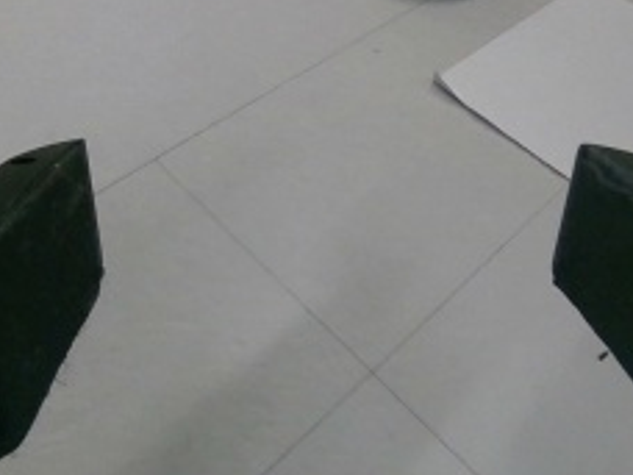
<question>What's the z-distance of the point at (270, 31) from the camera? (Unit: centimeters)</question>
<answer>About 22.6 centimeters.</answer>
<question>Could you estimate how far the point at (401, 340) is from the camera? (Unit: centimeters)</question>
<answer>About 16.1 centimeters.</answer>
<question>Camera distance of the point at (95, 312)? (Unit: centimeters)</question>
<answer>About 15.5 centimeters.</answer>
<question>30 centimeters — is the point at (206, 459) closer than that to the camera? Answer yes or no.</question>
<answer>Yes.</answer>
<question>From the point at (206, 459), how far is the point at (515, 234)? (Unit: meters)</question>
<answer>About 0.110 meters.</answer>
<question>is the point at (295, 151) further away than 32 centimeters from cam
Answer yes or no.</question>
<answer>No.</answer>
